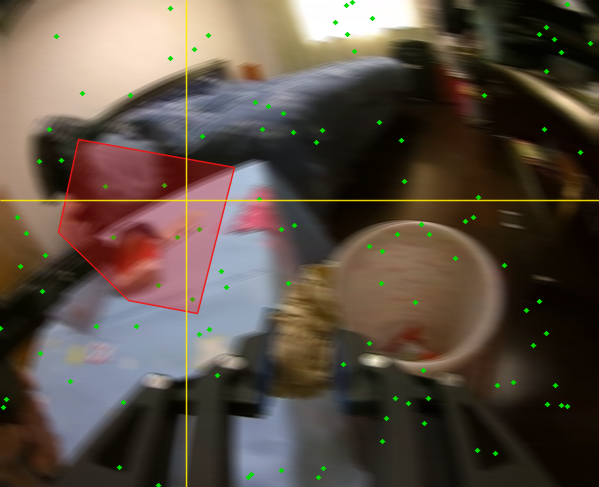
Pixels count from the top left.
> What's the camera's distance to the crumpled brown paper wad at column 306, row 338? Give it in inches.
3.8 inches
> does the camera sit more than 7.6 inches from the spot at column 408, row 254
Yes
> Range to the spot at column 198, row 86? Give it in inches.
78.5 inches
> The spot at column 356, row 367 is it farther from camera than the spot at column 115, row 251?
No
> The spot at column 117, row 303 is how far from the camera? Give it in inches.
10.6 inches
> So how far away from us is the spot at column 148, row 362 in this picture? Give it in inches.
7.4 inches
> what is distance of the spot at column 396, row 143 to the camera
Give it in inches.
60.2 inches
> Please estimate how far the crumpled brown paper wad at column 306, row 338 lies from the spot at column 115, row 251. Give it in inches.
13.0 inches
